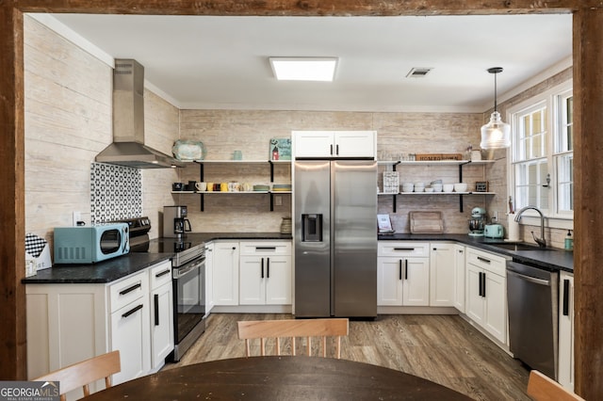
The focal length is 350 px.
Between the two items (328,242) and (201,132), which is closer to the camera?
(328,242)

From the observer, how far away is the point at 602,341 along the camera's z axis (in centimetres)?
181

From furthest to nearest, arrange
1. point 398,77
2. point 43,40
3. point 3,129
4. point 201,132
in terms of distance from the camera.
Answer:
point 201,132, point 398,77, point 43,40, point 3,129

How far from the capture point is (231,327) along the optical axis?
12.2 ft

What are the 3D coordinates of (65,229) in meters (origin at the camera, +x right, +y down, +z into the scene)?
(-1.60, 0.20, 2.35)

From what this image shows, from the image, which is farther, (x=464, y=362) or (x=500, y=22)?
(x=464, y=362)

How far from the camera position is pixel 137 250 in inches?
121

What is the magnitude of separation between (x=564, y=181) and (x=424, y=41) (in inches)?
72.7

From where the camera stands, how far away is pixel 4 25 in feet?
6.08

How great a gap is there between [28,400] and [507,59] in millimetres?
3856

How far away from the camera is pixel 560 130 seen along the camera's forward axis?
323 centimetres

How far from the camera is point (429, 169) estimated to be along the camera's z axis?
4668mm

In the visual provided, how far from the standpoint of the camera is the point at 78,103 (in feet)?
8.77

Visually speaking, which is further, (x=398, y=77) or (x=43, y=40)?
(x=398, y=77)

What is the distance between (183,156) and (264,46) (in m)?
2.06

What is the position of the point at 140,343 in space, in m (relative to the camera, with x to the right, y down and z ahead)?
(-1.09, 0.97, 2.36)

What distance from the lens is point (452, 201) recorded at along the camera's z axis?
183 inches

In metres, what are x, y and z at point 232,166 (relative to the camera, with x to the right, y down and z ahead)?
(-0.93, -0.46, 4.64)

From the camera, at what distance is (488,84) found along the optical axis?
3764 mm

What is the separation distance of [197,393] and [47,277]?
1.49 m

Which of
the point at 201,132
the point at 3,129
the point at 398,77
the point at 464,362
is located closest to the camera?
the point at 3,129

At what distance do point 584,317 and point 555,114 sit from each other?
85.9 inches

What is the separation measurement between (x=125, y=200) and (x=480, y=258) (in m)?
3.50
